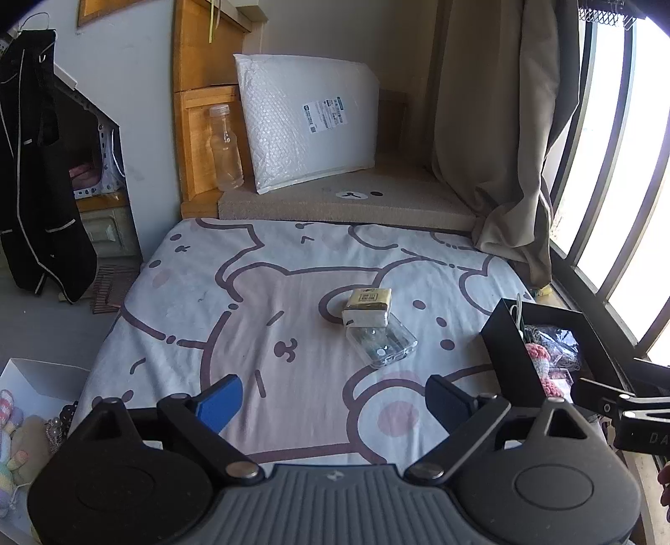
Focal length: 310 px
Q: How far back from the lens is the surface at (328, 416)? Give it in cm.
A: Looks like 31.7 cm.
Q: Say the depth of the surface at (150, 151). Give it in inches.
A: 19.5 in or so.
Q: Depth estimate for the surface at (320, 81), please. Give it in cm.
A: Close to 59.8 cm.
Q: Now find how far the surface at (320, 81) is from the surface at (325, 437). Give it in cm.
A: About 72.4 cm apart.
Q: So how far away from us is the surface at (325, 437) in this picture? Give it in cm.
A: That's 29.9 cm.
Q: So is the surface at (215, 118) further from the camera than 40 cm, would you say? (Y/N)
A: Y
